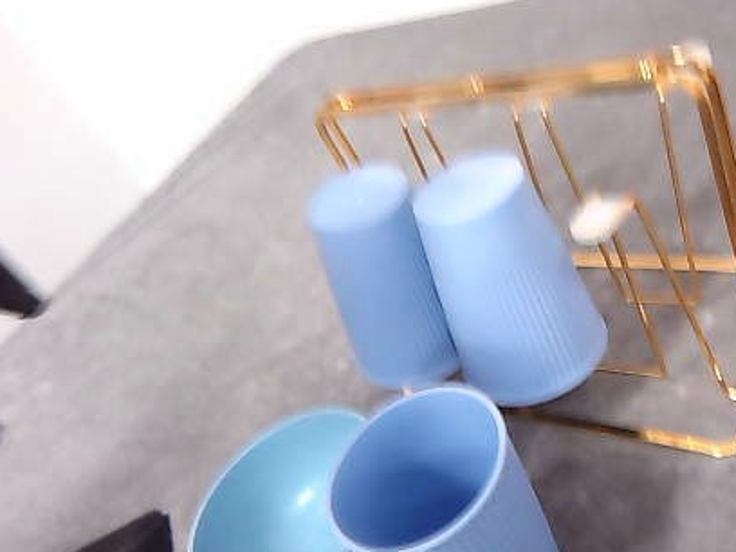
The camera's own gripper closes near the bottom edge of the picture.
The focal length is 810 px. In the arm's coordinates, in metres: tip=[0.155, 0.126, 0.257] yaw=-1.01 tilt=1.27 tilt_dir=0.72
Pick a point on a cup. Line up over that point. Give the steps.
Cup: at (430, 500)
Spot straight below the gripper: below the image
Gap right in the image ≈ -0.108 m
Gap up in the image ≈ 0.166 m
Image right, in the arm's axes = (cos(yaw), sin(yaw)) = (cos(-1.01), sin(-1.01)) = (0.532, -0.847)
Image up, in the arm's axes = (-sin(yaw), cos(yaw)) = (0.847, 0.532)
Move = gap right · image right + gap up · image up = -0.108 · (0.532, -0.847) + 0.166 · (0.847, 0.532) = (0.083, 0.180) m
Target = tip + move = (0.155, 0.126) + (0.083, 0.180) = (0.238, 0.306) m
Distance to move = √(0.083² + 0.180²) = 0.198 m
Lined up before moving (within 0.02 m)? 0.198 ≥ 0.02, so no
